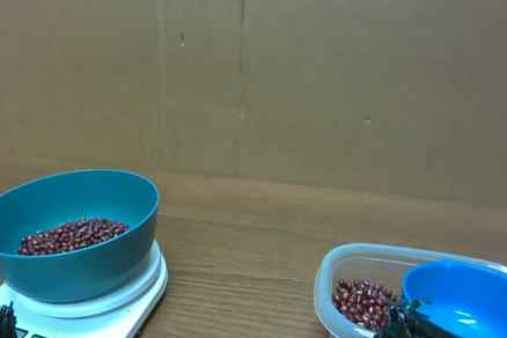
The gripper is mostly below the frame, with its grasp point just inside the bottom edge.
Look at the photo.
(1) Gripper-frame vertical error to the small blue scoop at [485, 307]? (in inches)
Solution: The up/down move of the end effector in its own frame that lines it up with the small blue scoop at [485, 307] is 5.2 in down.
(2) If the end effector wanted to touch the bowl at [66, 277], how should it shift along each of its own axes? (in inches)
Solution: Measured from the fingertips in the gripper frame, the bowl at [66, 277] lies 4.2 in left, 4.5 in down and 6.5 in forward.
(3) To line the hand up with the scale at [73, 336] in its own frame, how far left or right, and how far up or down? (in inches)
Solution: The alignment correction needed for the scale at [73, 336] in the tool frame is 4.2 in left and 6.7 in down.
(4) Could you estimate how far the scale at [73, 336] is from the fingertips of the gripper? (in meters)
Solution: Distance from the claw tips to the scale at [73, 336] is estimated at 0.258 m.
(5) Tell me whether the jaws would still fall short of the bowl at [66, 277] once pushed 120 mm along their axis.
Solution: yes
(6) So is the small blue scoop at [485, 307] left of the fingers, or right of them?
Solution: Measured against the claw, the small blue scoop at [485, 307] lies right.
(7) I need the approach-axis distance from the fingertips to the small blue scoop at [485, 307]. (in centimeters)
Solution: The approach-axis offset between the TCP and the small blue scoop at [485, 307] is 15.4 cm.
